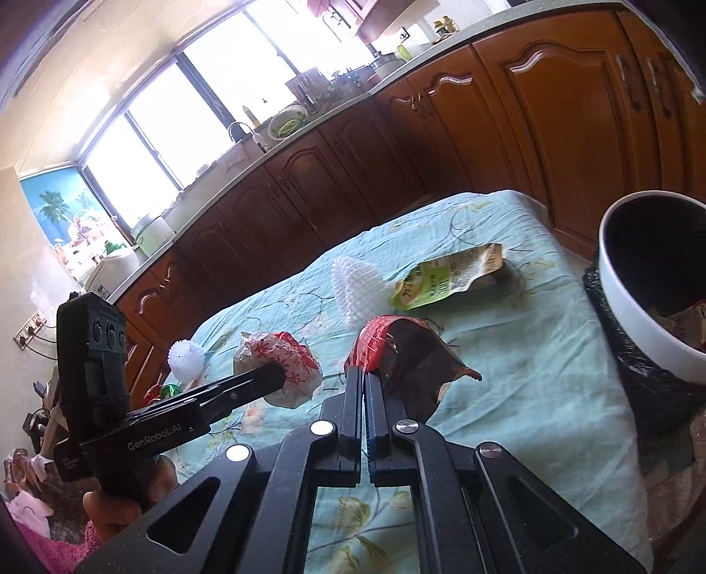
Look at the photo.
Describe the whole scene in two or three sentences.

A tilted view of a kitchen shows a table covered with a light blue-green floral cloth, with crumpled wrappers and white foam netting lying on it. A black gripper reaches in from the bottom, holding or touching a red and dark wrapper, while a hand holds another black device at the left. Brown wooden cabinets and a counter run beneath bright windows, and a bin lined with a black bag stands at the right.

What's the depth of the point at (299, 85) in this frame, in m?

About 1.33 m.

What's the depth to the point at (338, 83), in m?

1.38 m or so.

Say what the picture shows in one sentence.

The picture shows black grippers working over a cloth-covered table scattered with wrappers and foam netting in a kitchen with brown cabinets.

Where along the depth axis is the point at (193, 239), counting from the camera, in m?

It's about 1.36 m away.

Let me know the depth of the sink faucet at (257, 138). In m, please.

The camera is 1.50 m from the sink faucet at (257, 138).

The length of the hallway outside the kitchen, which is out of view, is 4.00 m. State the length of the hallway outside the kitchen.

4.00 m

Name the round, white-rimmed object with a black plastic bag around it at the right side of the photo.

A trash bin

